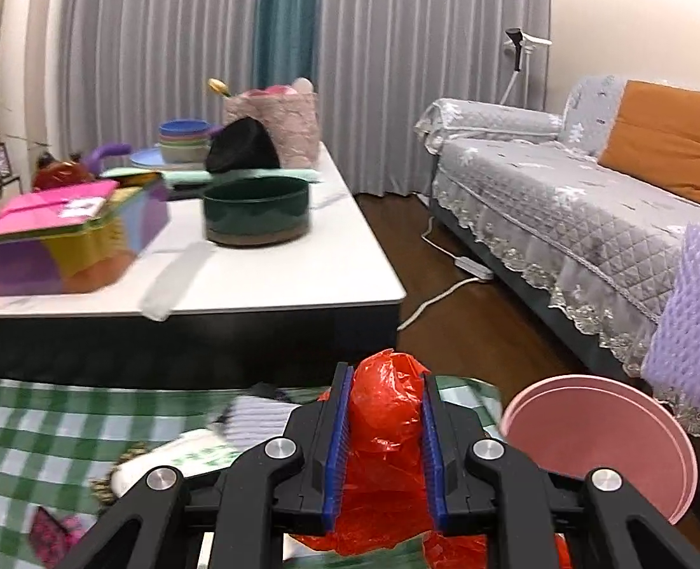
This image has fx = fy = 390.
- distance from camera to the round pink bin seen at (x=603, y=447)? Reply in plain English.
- Depth: 43 cm.
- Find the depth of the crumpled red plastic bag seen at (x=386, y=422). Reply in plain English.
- Its depth is about 10 cm.
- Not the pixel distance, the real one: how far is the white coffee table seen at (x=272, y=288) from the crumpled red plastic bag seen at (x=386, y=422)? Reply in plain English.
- I get 28 cm.
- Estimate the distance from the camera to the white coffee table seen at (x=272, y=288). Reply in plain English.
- Maybe 37 cm.
